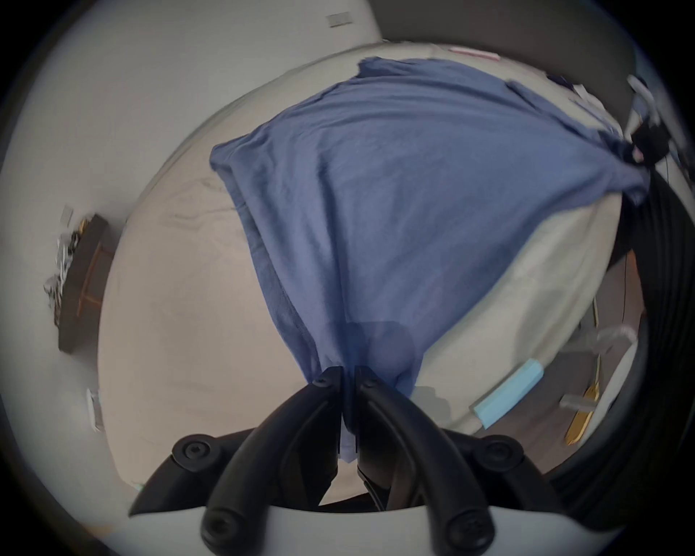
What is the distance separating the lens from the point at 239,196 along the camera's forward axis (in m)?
0.228

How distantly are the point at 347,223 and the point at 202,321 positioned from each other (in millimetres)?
171

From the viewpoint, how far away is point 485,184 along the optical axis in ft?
0.482

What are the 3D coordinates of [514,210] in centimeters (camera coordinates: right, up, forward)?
(14.1, 5.8, 13.1)

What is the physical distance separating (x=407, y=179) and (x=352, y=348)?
0.487 ft

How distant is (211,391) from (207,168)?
1.469 ft

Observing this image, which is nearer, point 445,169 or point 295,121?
point 445,169

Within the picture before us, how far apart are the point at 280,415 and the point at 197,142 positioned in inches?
40.23

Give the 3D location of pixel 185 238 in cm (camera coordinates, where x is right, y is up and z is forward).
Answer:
(-24.9, 6.3, 24.8)

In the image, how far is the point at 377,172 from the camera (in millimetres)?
178

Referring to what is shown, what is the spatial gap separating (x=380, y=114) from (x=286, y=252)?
0.234 meters

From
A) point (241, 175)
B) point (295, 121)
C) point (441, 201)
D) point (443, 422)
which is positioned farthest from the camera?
point (295, 121)

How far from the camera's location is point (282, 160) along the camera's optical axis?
23.3 centimetres

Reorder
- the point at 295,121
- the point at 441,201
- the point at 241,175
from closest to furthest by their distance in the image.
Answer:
the point at 441,201 < the point at 241,175 < the point at 295,121

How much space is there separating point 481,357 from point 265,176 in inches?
11.24

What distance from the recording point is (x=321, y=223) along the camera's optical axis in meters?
0.163

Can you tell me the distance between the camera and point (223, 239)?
0.210 m

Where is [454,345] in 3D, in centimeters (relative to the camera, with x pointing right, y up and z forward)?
(6.8, -4.2, 11.6)

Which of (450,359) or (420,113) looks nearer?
(450,359)

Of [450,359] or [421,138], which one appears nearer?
[450,359]

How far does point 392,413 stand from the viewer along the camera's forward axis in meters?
0.065

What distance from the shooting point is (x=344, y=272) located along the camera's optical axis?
0.482 feet

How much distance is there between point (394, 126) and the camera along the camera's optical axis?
0.674 feet
